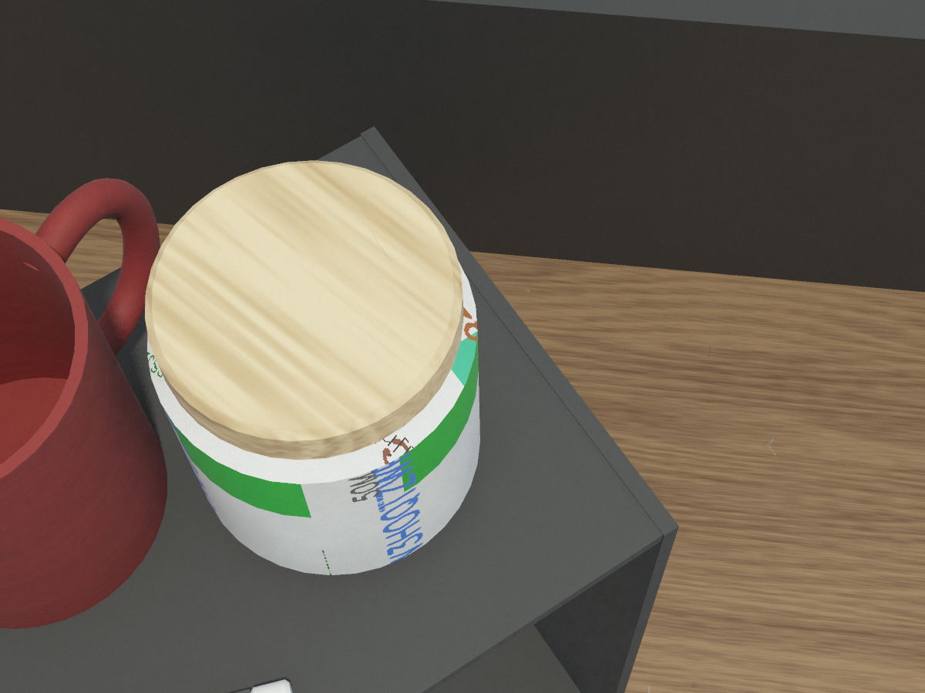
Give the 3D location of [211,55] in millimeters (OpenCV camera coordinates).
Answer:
(-105, -122, 628)

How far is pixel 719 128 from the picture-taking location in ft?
2.078

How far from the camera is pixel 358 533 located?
38.2 cm

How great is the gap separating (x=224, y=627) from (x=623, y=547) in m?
0.112

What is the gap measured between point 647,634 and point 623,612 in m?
0.166

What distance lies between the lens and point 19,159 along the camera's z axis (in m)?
0.721

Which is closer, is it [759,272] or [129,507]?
[129,507]

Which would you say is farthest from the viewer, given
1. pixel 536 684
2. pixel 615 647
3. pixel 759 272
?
pixel 759 272

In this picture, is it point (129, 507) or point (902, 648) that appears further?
point (902, 648)

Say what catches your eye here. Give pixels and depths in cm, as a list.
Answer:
- mug (97,428): 35.7 cm

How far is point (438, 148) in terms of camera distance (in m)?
0.672

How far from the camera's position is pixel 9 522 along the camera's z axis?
0.347 metres

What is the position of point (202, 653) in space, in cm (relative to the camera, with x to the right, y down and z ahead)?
(-7.0, 8.3, 40.6)

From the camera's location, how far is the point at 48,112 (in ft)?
2.235

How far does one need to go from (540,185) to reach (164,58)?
17.7 centimetres

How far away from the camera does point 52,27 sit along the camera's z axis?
2.045 feet

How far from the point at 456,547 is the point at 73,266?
0.398 metres

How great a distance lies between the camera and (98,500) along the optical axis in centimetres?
37.2
